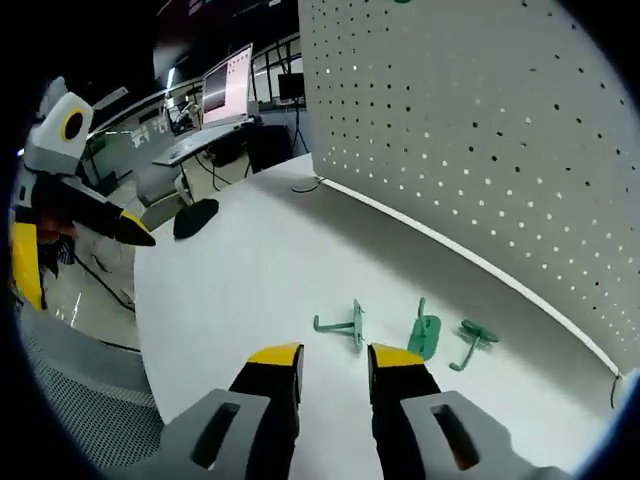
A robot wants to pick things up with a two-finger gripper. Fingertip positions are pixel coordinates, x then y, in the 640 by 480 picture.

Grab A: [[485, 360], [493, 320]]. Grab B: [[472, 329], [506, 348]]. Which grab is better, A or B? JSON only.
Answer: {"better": "A", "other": "finger_hits_object"}

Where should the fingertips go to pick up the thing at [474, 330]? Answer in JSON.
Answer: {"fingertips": [[453, 321], [501, 349]]}

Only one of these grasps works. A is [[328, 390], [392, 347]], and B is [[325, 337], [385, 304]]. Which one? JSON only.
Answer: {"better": "B", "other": "misses"}

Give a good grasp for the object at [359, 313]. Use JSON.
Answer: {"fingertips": [[341, 326], [374, 326]]}

